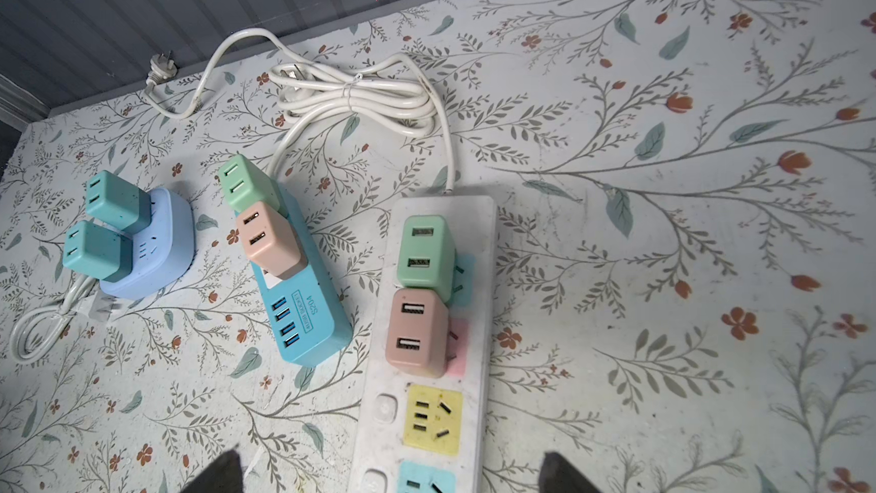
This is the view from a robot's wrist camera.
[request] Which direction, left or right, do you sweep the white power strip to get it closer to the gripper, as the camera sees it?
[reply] left
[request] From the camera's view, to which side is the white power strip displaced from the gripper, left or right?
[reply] right
